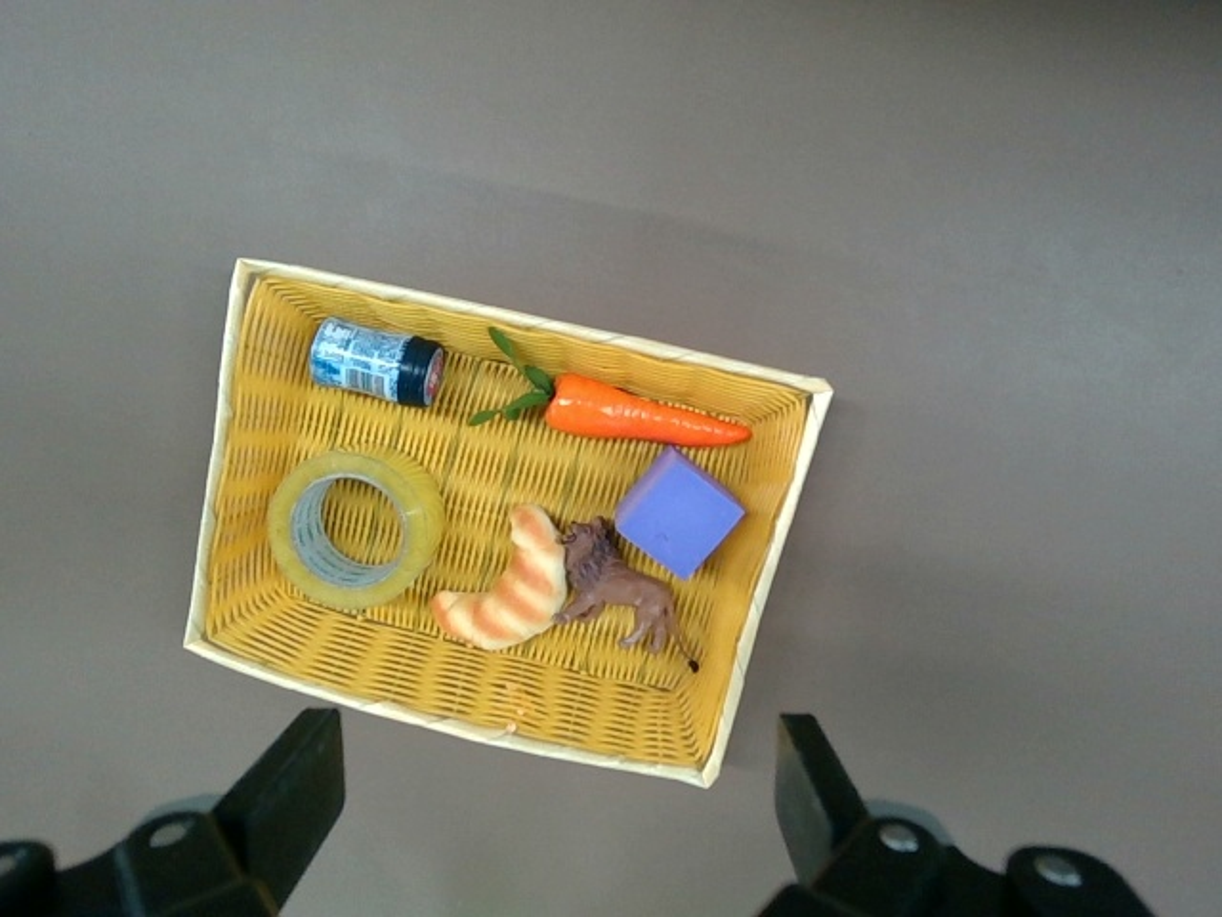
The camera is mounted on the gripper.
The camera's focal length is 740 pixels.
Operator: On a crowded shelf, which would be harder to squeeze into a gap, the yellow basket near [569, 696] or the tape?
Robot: the yellow basket
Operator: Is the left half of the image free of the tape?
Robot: no
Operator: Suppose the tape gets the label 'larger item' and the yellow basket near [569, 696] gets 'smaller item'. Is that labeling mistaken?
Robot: yes
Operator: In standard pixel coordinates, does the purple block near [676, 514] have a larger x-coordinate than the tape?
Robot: yes
